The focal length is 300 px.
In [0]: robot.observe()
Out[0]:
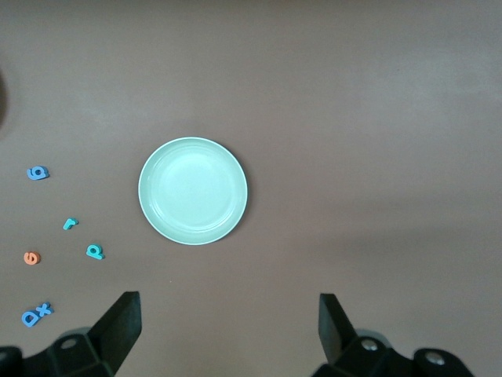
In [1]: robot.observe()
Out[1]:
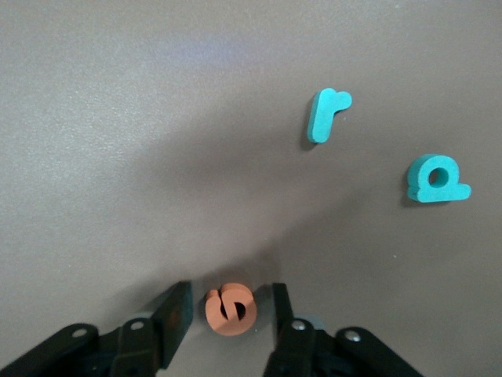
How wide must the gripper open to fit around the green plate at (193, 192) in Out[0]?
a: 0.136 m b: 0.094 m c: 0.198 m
c

